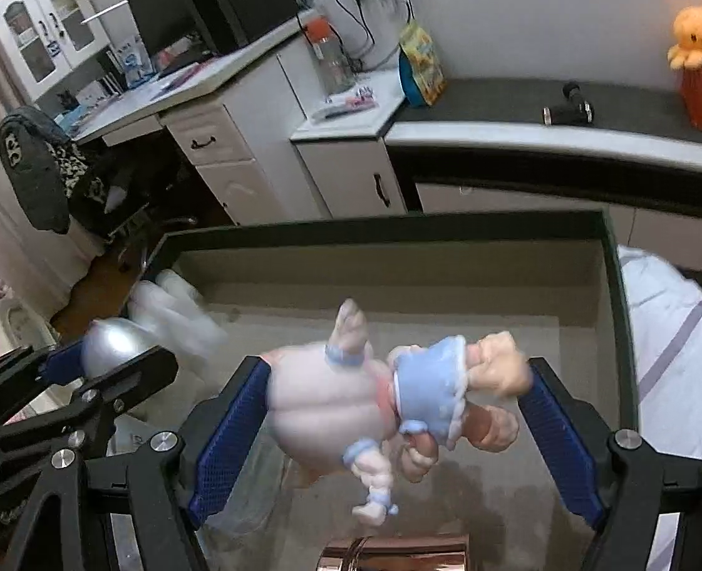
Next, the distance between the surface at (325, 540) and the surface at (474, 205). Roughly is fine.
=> ~96 centimetres
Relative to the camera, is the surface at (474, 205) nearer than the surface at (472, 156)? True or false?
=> false
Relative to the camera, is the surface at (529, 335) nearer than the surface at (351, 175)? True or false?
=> true
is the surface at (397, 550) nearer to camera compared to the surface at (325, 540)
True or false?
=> true
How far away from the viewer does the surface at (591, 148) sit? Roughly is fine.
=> ~67 centimetres
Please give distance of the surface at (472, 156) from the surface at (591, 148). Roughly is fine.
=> ~29 centimetres
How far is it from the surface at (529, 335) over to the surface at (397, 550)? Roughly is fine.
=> ~12 centimetres
